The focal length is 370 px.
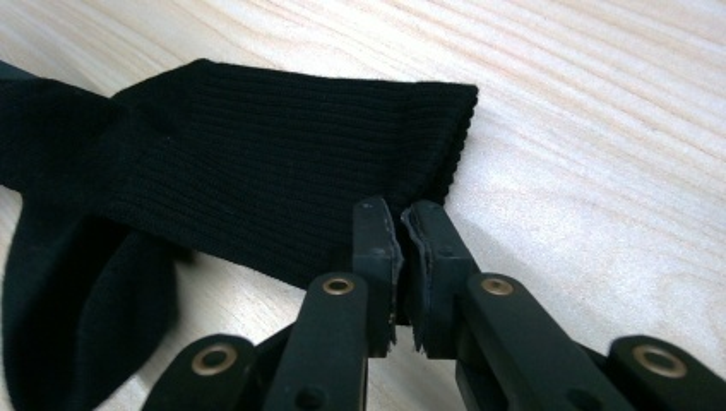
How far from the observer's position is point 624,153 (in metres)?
0.114

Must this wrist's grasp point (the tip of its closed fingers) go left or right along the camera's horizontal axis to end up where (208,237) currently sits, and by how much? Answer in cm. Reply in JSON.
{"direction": "left", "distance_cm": 5.0}

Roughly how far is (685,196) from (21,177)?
0.194 m

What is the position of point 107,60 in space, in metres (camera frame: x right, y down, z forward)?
(-0.111, -0.063, 0.160)

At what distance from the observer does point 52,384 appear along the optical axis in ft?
0.319

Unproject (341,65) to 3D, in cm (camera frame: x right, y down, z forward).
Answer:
(-0.8, -5.3, 14.1)

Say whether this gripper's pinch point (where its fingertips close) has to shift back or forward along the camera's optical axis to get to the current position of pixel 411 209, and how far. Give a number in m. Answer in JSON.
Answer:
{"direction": "back", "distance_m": 0.019}

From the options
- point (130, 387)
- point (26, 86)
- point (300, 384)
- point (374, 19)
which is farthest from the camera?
point (374, 19)

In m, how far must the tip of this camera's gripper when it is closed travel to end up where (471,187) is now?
0.028

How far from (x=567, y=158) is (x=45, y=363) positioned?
16.0 cm

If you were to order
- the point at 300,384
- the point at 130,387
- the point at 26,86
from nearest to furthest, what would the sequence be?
the point at 300,384, the point at 130,387, the point at 26,86

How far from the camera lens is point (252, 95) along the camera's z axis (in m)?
0.127

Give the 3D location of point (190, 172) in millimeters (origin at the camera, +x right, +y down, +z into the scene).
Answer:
(-51, -10, 110)

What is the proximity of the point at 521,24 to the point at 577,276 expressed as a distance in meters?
0.091

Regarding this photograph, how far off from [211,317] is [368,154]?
7.1 centimetres

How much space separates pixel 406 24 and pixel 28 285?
5.77 inches

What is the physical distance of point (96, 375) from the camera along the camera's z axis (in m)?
0.093

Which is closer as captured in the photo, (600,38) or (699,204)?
(699,204)

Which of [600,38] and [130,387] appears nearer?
[130,387]

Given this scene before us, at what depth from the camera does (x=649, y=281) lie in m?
0.102

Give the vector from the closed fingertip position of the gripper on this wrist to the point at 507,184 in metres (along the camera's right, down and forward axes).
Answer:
(0.037, -0.013, 0.004)

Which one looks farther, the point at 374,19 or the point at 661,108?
the point at 374,19

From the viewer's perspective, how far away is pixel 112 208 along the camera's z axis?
0.339ft

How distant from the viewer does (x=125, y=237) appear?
0.353ft

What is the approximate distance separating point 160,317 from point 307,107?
74 millimetres

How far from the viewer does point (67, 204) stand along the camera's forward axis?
10.8 centimetres

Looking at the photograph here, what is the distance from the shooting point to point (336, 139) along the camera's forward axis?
0.365 feet
